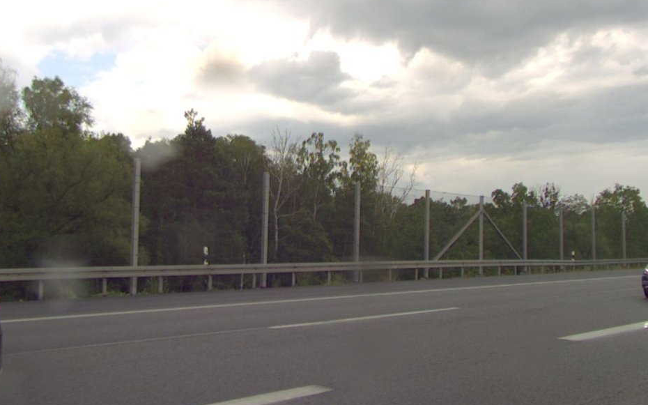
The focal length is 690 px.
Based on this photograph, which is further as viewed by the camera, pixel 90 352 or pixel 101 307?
pixel 101 307

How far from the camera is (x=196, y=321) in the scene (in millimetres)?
12053

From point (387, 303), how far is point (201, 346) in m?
7.97

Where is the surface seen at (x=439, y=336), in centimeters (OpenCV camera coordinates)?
(174, 199, 1088)

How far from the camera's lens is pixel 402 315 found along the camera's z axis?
1375 centimetres

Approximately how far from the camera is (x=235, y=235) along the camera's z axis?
65.2m

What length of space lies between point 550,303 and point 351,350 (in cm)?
900

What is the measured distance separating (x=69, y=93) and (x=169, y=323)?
35.5 meters

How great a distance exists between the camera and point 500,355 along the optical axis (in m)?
9.12

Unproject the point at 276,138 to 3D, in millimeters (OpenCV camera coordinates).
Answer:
(-5015, -6440, 72735)

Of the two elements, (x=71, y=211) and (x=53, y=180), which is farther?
(x=71, y=211)

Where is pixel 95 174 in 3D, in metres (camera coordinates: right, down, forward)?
(-13.89, -1.68, 40.80)

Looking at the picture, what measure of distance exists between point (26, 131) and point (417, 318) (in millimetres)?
32262

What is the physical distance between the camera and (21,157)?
3871 centimetres

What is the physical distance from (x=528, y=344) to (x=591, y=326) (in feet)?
9.79

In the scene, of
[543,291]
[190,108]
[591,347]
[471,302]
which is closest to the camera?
[591,347]

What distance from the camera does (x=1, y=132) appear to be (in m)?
42.0

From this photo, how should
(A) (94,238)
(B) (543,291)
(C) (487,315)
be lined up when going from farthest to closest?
(A) (94,238)
(B) (543,291)
(C) (487,315)

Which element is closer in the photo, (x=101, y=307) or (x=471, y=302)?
(x=101, y=307)

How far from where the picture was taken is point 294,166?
2805 inches

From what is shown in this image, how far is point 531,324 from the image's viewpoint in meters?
12.7

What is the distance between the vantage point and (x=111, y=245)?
140 feet

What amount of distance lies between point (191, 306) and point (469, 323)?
578 cm
